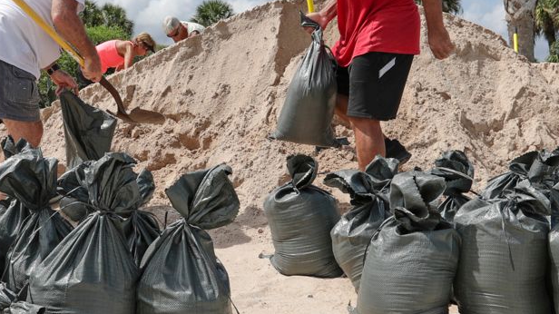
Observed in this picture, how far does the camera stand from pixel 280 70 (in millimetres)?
5109

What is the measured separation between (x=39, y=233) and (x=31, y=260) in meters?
0.09

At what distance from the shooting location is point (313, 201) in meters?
3.03

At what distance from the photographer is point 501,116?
4.87 meters

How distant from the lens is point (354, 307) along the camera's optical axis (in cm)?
261

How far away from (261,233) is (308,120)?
82 centimetres

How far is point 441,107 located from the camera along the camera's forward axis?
4.63 m

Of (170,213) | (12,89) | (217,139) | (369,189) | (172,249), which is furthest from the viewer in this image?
(217,139)

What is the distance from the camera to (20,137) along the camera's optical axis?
3460mm

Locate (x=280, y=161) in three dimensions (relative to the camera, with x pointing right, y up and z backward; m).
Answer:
(0.00, -0.03, -4.27)

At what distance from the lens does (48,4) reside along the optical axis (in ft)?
11.0

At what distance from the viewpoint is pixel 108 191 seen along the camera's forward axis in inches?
78.1

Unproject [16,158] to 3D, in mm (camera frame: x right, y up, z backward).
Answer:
(-847, -5, -2109)

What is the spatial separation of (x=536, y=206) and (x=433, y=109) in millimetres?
2365

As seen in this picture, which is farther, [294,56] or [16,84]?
[294,56]

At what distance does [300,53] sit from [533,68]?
1711 mm

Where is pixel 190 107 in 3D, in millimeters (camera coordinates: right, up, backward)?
(-686, 377, -5094)

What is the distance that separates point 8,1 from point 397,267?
7.93 feet

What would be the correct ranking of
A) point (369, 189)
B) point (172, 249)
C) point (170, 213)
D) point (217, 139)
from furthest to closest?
point (217, 139) > point (170, 213) > point (369, 189) > point (172, 249)

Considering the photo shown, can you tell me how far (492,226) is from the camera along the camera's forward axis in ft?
7.55

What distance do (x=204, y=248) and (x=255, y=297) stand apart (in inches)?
34.2

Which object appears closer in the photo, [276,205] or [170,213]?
[276,205]
